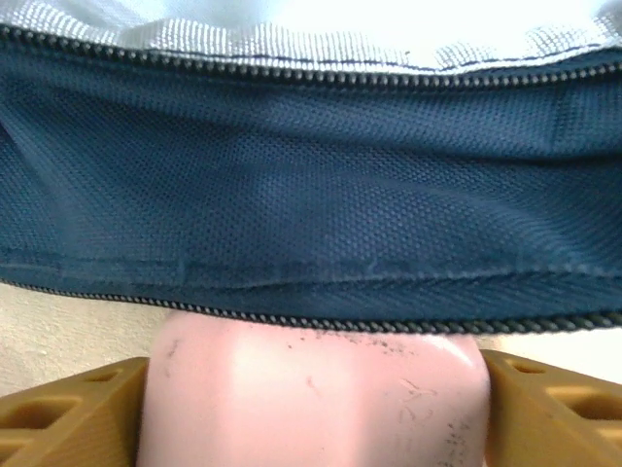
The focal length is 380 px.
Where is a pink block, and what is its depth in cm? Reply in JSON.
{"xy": [292, 413], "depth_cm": 6.7}
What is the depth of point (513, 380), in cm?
7.2
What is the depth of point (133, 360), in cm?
8.8
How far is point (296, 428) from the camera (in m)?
0.07
